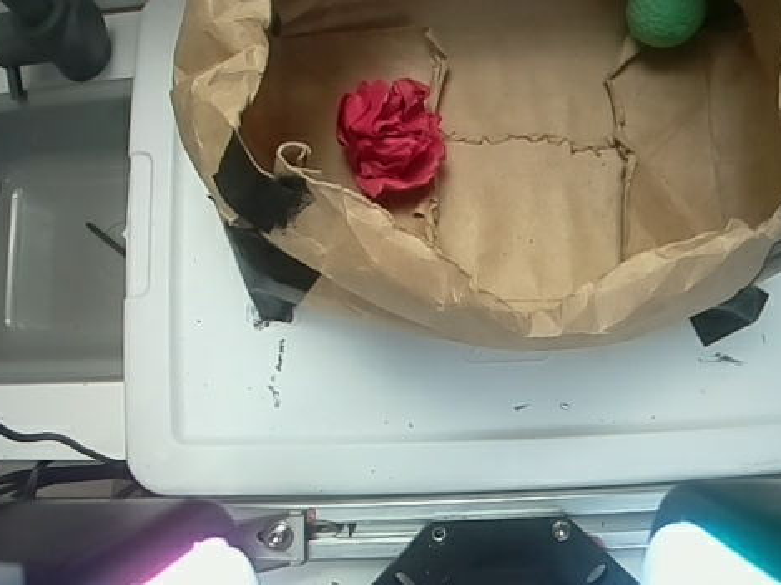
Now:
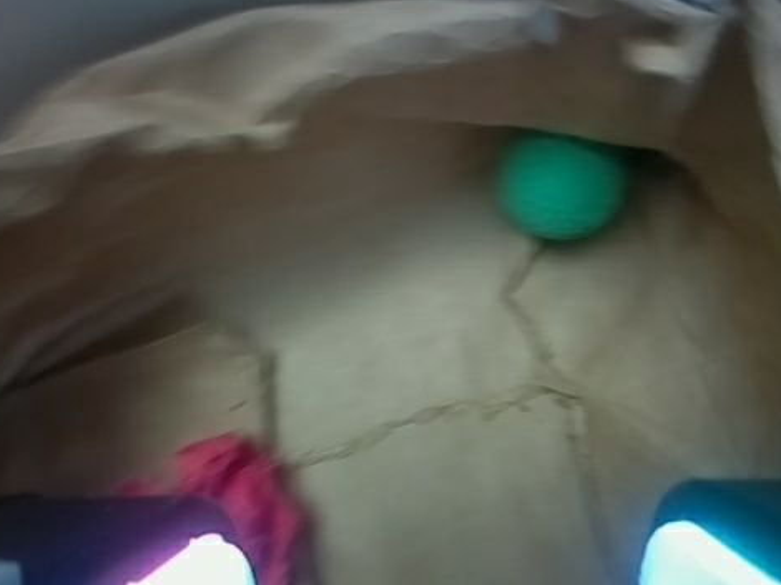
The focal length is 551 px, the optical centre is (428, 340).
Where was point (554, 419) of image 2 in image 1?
[614, 166]
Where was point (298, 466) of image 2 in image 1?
[446, 138]
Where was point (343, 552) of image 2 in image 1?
[456, 199]
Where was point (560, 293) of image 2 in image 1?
[643, 92]
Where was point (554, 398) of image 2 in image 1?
[619, 150]
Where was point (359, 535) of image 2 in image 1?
[470, 193]
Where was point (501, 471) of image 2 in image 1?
[570, 184]
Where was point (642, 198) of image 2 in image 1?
[712, 49]
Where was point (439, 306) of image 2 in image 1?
[564, 76]
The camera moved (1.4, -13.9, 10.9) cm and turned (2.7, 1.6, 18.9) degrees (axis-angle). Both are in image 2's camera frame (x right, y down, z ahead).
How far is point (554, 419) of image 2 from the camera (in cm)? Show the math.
In image 1: (614, 166)
Lens distortion: small
With the camera's turn undone = (614, 166) rotated by (-2.7, -1.6, -18.9) degrees = (534, 148)
Parallax in y = 148 - 419 = -271 px
Pixels from centre = 148 - 340 = -192 px
Depth = (focal length × move down - pixels from centre × move ahead) / parallax = (551 × (-13.9) - (-192) × 10.9) / (-271) = (-7658.9 - (-2092.8)) / (-271) = -5566.1 / (-271) = 20.5 cm
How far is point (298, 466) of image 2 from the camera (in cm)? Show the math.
In image 1: (446, 138)
Lens distortion: small
With the camera's turn undone = (446, 138) rotated by (-2.7, -1.6, -18.9) degrees = (370, 174)
Parallax in y = 174 - 466 = -292 px
Pixels from centre = 174 - 340 = -166 px
Depth = (focal length × move down - pixels from centre × move ahead) / parallax = (551 × (-13.9) - (-166) × 10.9) / (-292) = (-7658.9 - (-1809.4)) / (-292) = -5849.5 / (-292) = 20.0 cm
